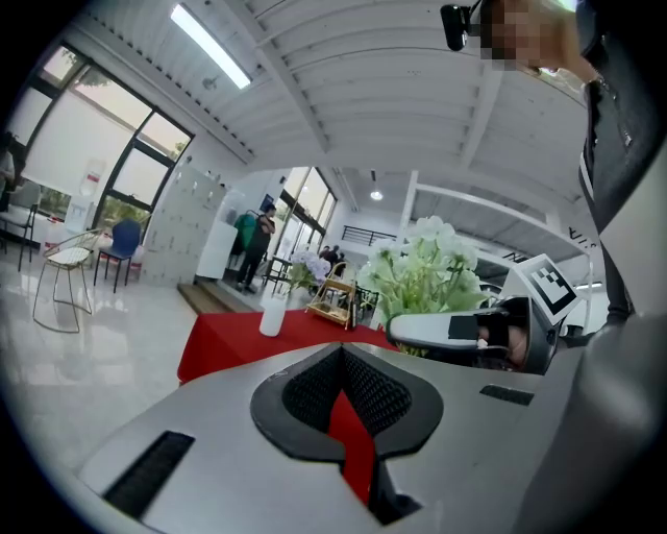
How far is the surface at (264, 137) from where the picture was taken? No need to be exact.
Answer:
around 2.2 m
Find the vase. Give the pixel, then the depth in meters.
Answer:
(272, 312), 0.4 m
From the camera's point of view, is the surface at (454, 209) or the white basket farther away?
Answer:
white basket not visible
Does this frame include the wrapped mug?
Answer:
no
